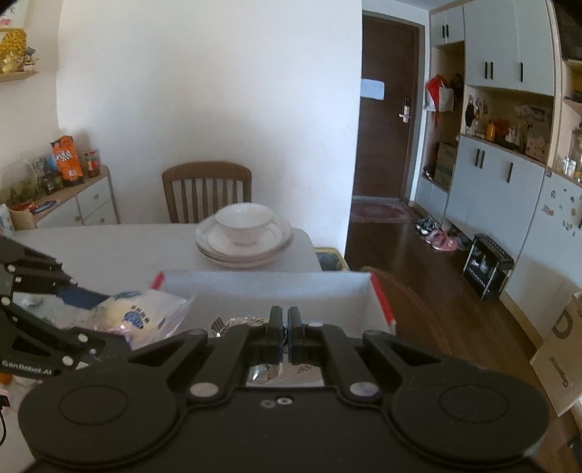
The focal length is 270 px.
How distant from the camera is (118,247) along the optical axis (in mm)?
581

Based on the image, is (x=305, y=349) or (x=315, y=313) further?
(x=315, y=313)

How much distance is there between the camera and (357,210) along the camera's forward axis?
2.716m

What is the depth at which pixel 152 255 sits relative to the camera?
1.831 ft

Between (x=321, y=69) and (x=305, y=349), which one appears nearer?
(x=305, y=349)

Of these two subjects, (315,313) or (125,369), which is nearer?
(125,369)

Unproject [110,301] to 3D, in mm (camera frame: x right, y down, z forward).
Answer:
(-133, 40, 173)

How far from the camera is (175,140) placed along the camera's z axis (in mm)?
1161

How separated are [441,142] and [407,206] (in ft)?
2.827

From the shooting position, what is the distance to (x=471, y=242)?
1.961 meters

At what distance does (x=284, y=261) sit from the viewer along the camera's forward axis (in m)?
0.554

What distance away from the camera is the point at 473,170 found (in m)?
1.748

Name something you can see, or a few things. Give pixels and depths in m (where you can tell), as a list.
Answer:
- bun [135,316]: 0.164 m
- foil packet [262,374]

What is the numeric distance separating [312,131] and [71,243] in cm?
107.3

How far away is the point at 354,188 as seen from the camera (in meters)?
2.941

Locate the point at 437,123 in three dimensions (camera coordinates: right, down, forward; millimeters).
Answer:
(1612, -1323, 2320)

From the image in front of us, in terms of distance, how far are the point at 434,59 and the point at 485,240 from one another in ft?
6.553

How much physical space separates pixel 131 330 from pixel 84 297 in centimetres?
6.5
